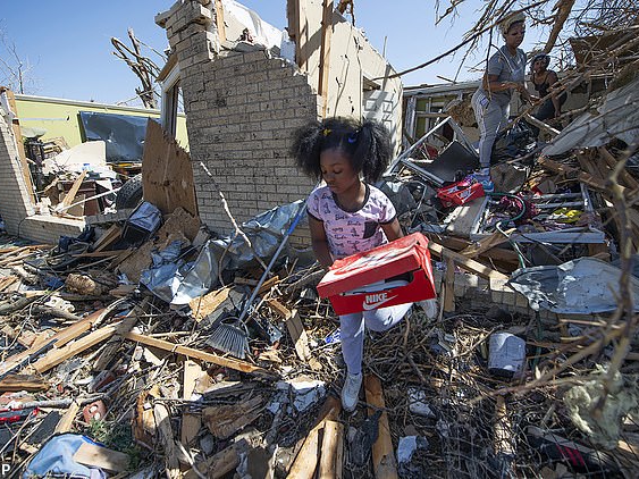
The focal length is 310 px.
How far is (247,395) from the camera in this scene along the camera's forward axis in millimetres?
2526

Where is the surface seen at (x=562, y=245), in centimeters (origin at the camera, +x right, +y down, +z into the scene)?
(239, 6, 299)

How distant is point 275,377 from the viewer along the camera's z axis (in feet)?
8.54

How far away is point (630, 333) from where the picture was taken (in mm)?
662

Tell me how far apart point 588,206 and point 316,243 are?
335 cm

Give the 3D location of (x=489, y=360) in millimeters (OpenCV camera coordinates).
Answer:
(1290, 915, 2321)

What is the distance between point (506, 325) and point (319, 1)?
4.40 m

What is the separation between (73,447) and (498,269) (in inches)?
151

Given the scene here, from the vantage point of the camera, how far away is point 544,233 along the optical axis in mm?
3097

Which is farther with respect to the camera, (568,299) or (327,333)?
(327,333)

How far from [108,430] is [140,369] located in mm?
588

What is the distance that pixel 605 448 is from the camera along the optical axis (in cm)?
163

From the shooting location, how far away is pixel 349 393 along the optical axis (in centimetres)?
223

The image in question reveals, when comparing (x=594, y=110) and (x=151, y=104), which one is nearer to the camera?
(x=594, y=110)

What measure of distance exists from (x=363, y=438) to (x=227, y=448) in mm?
921

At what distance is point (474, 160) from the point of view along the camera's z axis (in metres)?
4.94

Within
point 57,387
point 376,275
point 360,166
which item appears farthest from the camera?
point 57,387

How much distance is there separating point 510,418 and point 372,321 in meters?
1.04

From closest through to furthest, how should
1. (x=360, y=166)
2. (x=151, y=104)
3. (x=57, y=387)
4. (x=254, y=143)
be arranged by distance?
1. (x=360, y=166)
2. (x=57, y=387)
3. (x=254, y=143)
4. (x=151, y=104)

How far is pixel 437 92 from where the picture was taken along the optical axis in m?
10.5

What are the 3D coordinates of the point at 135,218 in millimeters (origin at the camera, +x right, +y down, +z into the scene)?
(-2904, -331, 5092)

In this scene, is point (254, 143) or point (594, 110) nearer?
point (594, 110)

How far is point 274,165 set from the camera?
13.1 feet
